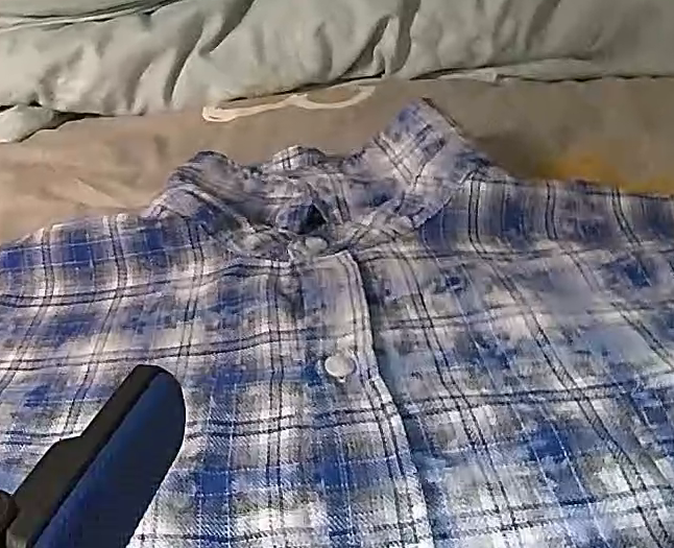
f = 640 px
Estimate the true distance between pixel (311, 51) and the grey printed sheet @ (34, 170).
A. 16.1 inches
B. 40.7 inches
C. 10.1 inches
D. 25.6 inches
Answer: C
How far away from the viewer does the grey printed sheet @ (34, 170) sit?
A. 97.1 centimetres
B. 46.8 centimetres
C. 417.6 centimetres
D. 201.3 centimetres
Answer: B
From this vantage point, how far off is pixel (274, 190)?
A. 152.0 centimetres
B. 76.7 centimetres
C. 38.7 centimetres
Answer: C
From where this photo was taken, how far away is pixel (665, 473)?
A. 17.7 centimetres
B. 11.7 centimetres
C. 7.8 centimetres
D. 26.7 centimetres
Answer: A
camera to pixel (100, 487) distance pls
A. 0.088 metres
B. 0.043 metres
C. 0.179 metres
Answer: A
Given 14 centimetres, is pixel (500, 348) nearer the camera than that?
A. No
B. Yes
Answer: A
